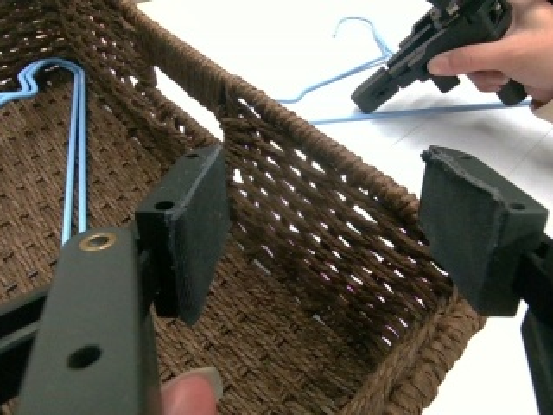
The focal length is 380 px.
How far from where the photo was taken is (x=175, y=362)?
0.203 meters

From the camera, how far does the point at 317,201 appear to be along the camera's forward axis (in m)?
0.176

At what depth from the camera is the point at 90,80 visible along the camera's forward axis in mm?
340

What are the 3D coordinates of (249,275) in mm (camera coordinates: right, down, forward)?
(-17, 43, 239)

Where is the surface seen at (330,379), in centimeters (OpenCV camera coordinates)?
(3.0, 9.4, 20.2)

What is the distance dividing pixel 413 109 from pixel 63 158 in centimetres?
31.7

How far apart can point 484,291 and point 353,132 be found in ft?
0.907

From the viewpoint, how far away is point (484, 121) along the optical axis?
36.9cm

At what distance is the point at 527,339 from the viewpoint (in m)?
0.073

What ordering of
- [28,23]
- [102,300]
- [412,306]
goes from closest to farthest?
[102,300], [412,306], [28,23]

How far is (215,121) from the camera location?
0.333m

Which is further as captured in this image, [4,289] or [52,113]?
[52,113]

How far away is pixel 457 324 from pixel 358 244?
0.067m

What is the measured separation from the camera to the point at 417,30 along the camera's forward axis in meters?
0.321

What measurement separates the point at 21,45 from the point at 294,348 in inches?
12.86

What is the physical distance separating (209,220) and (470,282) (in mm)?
65

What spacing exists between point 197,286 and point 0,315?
1.45 inches

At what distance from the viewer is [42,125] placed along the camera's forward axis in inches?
12.18

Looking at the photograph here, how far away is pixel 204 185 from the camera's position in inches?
3.71

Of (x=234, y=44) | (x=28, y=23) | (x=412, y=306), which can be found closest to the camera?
(x=412, y=306)

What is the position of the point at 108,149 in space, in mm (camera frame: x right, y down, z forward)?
(-131, -45, 298)

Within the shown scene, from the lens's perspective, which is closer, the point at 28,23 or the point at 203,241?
the point at 203,241

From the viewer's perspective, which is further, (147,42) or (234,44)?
(234,44)
